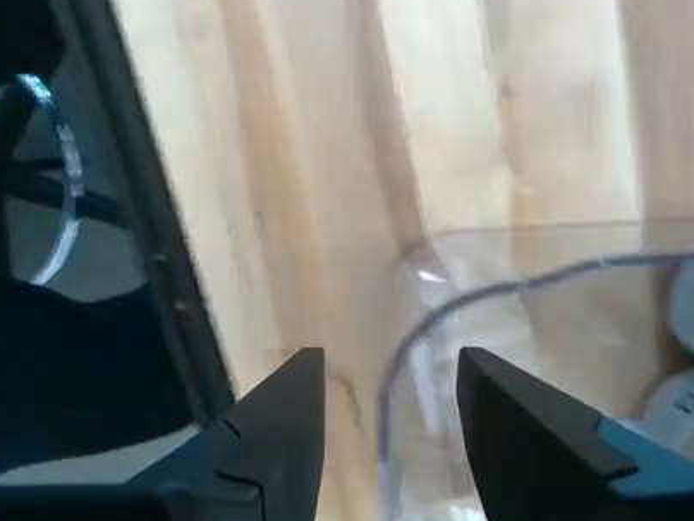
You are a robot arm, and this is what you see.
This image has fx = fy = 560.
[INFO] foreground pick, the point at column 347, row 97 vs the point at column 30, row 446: The point at column 347, row 97.
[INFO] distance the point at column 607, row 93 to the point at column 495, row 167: 2.0 inches.
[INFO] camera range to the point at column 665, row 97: 8.6 inches.
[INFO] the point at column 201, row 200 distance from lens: 8.9 inches.
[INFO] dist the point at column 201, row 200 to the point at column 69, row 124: 2.3 inches.
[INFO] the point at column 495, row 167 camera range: 8.8 inches.
